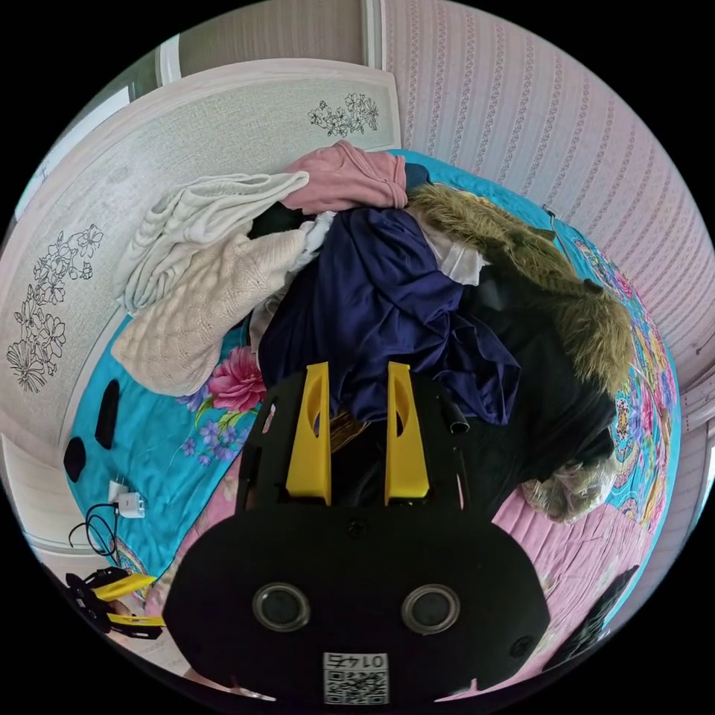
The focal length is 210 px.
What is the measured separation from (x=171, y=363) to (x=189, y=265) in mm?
133

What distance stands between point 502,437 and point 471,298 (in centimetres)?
17.7

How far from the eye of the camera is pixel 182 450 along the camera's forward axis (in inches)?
9.69

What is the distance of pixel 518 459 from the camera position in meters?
0.19

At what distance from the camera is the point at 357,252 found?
220 millimetres

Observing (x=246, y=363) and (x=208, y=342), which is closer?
(x=208, y=342)

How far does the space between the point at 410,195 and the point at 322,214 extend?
0.19m

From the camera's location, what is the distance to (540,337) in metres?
0.20

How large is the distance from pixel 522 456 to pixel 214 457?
1.352ft

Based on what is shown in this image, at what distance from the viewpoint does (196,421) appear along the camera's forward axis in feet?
0.87

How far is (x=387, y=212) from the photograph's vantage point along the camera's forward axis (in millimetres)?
303

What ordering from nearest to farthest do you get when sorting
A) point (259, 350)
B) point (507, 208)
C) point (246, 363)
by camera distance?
point (259, 350) → point (246, 363) → point (507, 208)

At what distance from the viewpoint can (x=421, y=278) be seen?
0.675 feet

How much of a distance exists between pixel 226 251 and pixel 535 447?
1.449 feet

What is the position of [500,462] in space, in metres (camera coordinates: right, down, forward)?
(0.160, 0.107, 0.186)

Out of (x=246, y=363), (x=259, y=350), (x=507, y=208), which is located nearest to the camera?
(x=259, y=350)

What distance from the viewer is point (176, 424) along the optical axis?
0.26 meters

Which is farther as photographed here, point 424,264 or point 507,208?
point 507,208

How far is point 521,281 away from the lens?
228mm

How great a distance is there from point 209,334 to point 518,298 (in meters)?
0.40

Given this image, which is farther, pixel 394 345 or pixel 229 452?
pixel 229 452

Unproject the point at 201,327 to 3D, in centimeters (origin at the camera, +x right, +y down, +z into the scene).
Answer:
(-17.4, -4.4, 19.3)

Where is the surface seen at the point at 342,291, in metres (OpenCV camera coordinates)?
(-0.015, -0.077, 0.205)
